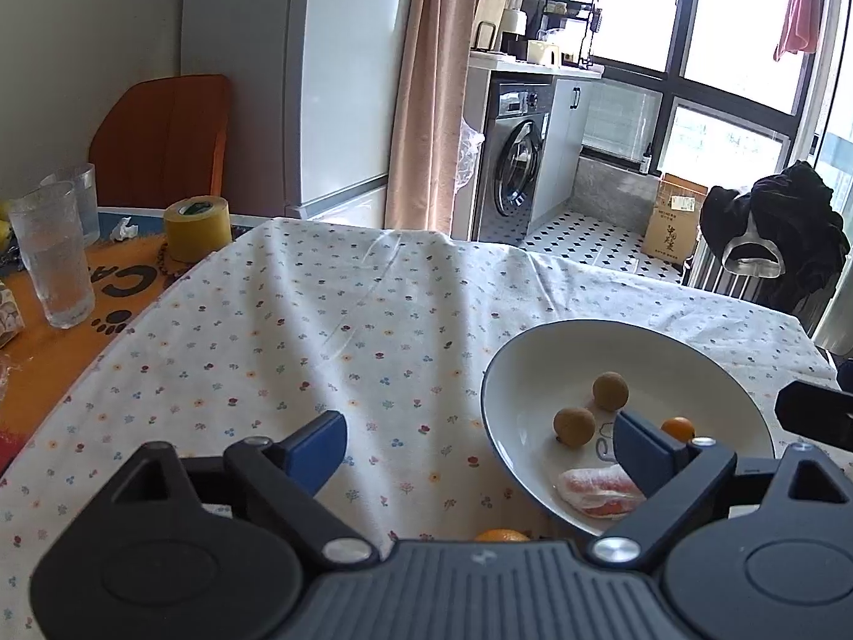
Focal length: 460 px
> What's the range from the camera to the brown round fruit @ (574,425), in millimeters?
284 mm
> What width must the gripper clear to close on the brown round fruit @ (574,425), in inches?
1.1 in
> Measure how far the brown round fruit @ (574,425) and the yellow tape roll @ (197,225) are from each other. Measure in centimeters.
41.7 cm
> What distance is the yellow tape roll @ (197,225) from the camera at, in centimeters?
41.5 cm
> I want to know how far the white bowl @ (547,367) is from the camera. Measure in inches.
13.1 in
